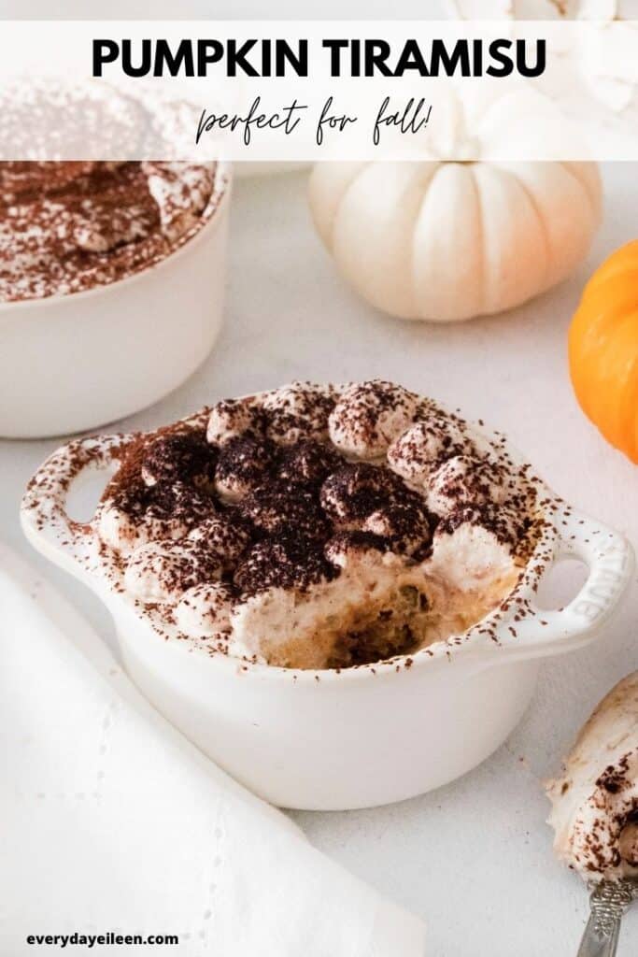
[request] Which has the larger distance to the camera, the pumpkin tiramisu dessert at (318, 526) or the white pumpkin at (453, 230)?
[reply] the white pumpkin
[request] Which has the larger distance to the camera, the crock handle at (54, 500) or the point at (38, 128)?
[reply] the point at (38, 128)
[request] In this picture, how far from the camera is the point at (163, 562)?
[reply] 48.0cm
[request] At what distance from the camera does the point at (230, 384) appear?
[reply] 61.9cm
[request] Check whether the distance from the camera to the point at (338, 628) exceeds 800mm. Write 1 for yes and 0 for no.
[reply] 0
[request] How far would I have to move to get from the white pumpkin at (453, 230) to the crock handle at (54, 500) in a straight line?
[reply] 15.6cm
